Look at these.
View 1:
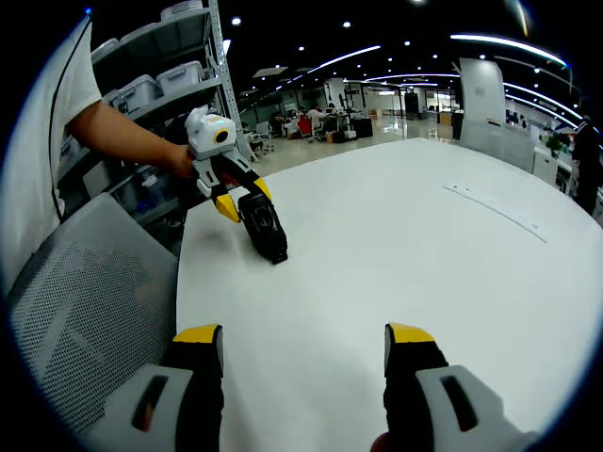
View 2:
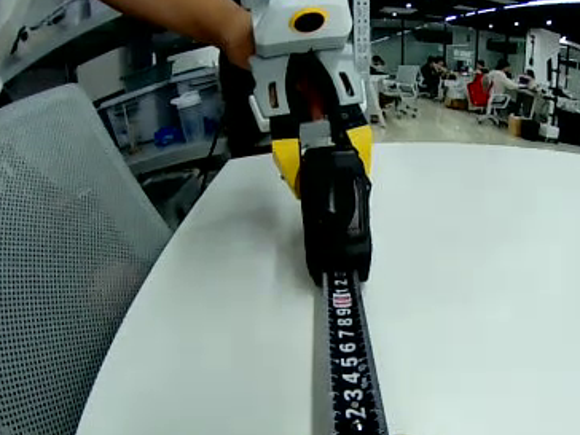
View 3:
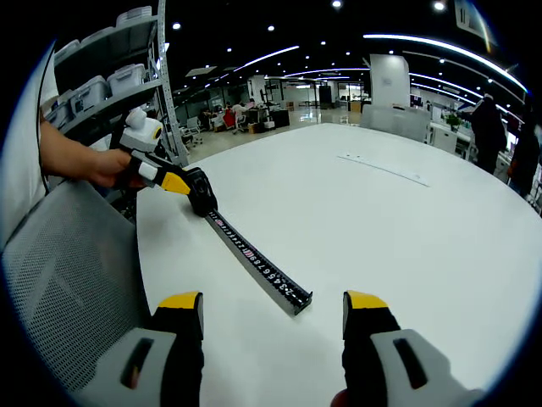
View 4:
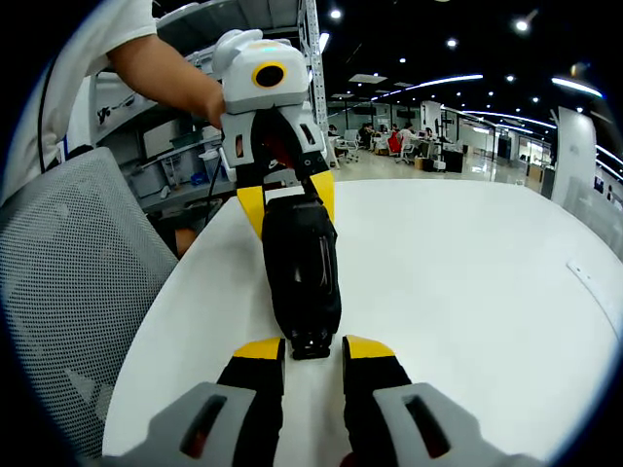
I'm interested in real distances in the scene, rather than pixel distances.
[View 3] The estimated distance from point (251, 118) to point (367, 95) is 4109 millimetres.
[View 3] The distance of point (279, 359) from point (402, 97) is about 6467 millimetres.
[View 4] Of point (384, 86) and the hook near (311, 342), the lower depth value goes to the hook near (311, 342).
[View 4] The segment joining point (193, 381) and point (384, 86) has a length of 6786 millimetres.
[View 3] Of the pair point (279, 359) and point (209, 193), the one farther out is point (209, 193).
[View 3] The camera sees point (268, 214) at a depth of 314 millimetres.
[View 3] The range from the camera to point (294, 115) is 5210 millimetres.
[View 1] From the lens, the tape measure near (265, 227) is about 264 millimetres away.
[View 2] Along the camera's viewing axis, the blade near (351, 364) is 142 millimetres out.
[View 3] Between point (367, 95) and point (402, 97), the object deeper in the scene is point (367, 95).
